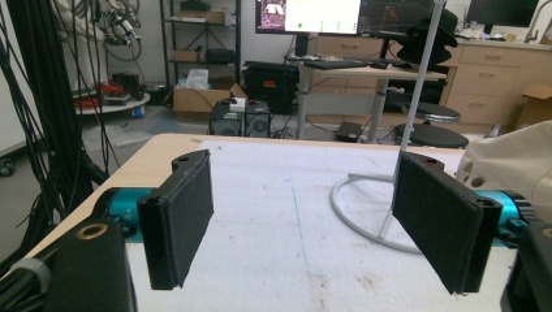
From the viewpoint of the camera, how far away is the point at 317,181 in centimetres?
34.9

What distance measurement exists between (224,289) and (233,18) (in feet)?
10.180

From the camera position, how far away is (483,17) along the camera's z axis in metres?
2.711

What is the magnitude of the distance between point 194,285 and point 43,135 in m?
1.017

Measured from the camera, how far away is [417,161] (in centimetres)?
9.2

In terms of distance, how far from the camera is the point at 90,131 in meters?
2.194

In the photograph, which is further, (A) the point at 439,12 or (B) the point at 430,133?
(B) the point at 430,133

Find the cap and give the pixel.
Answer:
(514, 159)

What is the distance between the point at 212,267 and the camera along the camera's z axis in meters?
0.216

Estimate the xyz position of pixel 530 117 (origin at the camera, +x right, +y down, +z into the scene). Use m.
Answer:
(2.342, -0.356, 2.585)

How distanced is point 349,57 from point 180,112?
1.573 metres

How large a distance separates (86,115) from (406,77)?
258.5 centimetres

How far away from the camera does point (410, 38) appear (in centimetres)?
158.4

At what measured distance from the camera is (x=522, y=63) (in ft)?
8.427

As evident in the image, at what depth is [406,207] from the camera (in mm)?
97

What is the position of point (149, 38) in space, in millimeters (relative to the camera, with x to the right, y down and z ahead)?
(-1345, -1248, 2969)

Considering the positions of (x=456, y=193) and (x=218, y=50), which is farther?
(x=218, y=50)

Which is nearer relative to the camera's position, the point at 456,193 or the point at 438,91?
the point at 456,193
